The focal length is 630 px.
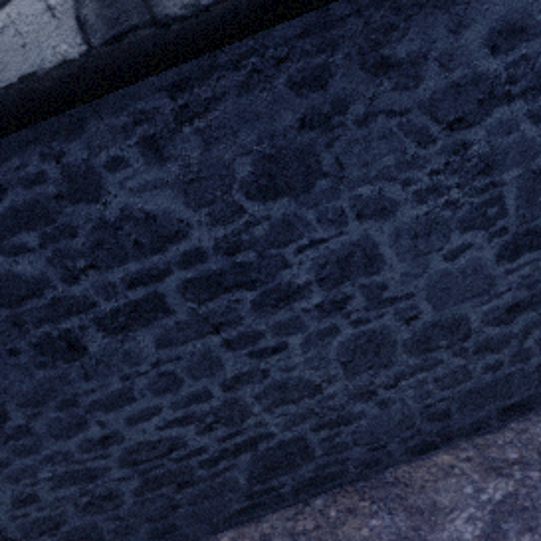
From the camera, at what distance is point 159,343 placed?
3.49m

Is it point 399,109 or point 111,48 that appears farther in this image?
point 399,109

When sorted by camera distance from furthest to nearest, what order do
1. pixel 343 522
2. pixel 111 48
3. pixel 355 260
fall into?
1. pixel 343 522
2. pixel 355 260
3. pixel 111 48

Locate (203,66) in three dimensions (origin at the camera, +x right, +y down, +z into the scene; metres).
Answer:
(-0.26, -0.83, 2.99)

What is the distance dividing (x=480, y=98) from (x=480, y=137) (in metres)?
0.18

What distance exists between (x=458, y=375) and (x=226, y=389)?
1433mm

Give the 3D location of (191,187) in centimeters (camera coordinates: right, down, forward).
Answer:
(-35, -35, 316)

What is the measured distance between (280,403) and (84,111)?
1829 mm

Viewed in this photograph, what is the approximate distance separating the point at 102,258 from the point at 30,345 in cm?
63

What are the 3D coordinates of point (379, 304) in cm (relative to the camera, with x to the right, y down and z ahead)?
(62, 21, 353)

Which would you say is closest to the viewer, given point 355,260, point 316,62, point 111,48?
point 111,48

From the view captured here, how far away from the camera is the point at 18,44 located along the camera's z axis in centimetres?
279

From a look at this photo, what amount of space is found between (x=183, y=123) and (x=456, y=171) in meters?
1.34

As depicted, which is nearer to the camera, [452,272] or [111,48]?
[111,48]

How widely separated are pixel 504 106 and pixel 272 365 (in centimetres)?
179

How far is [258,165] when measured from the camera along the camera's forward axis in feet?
10.3

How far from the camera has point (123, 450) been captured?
376 centimetres

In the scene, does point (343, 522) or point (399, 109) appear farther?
point (343, 522)

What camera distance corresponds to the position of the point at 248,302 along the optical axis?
3441 mm

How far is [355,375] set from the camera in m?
3.72

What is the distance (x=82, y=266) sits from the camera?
10.7ft

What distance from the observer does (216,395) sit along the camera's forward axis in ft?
12.0

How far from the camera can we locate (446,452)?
4.01m
